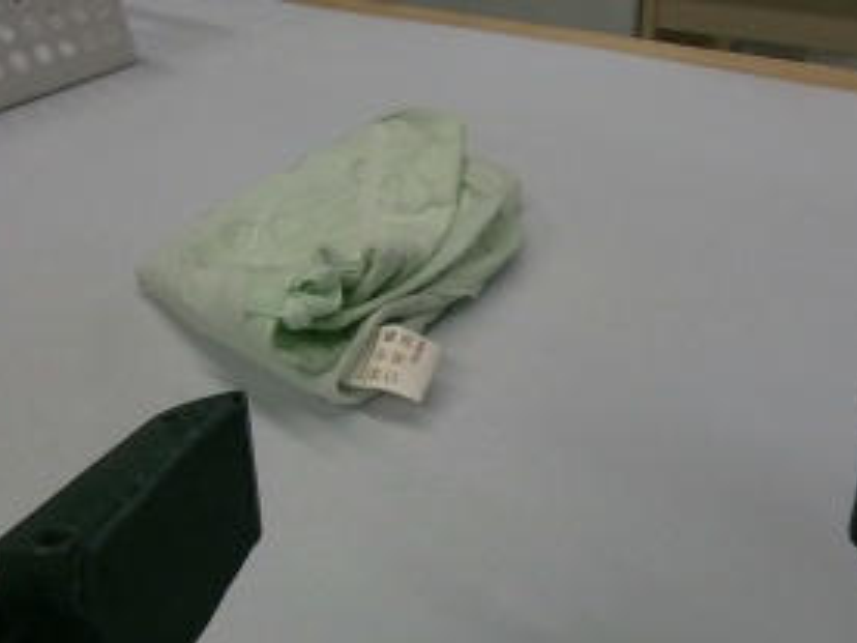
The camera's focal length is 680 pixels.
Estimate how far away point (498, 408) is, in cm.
19.0
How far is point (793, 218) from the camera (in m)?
0.26
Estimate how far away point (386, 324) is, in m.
0.21
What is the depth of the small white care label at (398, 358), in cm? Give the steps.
True span: about 1.8 cm
Edges: (386, 389), (409, 331)
Span in pixels = sqrt((409 - 386)^2 + (389 - 331)^2) = 62 px
Depth = focal length * true span / span in pixels = 680 * 1.8 / 62 = 19.7 cm
